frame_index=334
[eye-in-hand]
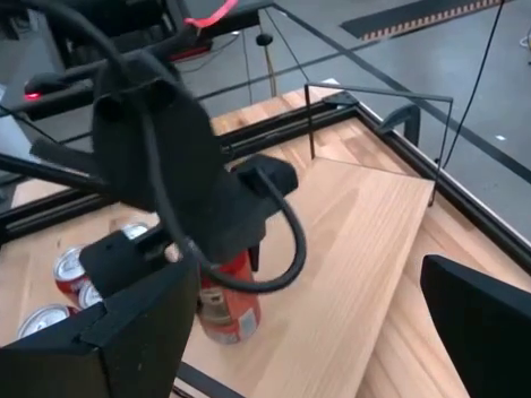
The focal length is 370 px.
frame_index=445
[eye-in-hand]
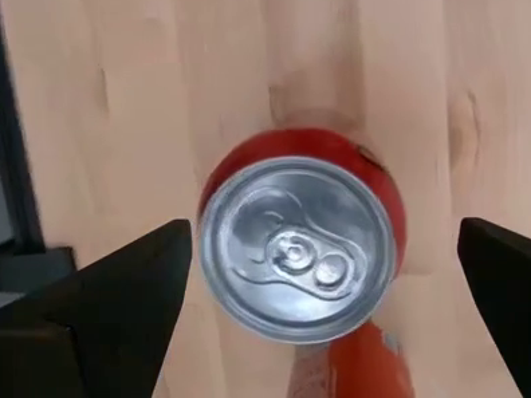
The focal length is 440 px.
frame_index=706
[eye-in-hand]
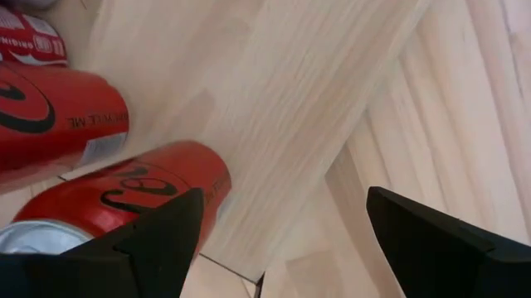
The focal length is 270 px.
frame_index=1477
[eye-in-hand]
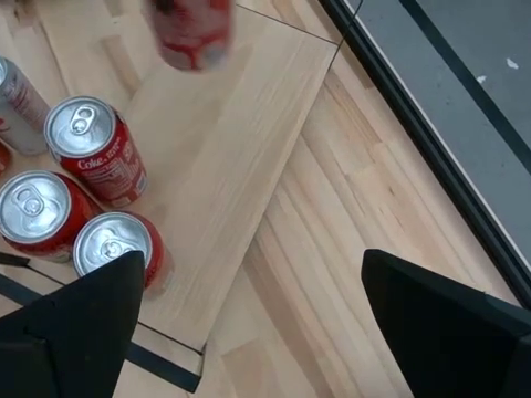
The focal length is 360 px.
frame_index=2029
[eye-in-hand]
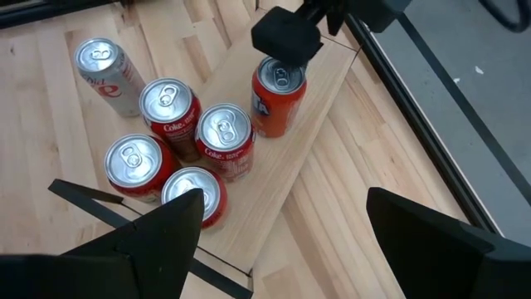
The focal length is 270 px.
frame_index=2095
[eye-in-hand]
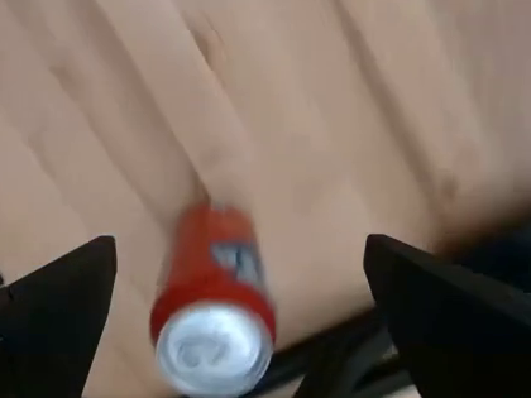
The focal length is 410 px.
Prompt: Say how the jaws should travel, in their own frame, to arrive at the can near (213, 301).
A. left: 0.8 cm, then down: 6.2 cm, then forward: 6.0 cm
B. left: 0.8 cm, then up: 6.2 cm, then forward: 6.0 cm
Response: A

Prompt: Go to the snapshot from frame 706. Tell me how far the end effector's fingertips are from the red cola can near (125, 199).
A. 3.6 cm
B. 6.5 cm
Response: B

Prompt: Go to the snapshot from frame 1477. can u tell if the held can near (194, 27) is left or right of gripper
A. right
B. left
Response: B

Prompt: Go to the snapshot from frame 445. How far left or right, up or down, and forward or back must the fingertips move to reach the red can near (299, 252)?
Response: Left: 0.8 cm, then down: 0.9 cm, then forward: 0.5 cm.

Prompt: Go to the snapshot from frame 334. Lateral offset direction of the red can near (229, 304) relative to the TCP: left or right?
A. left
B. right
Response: A

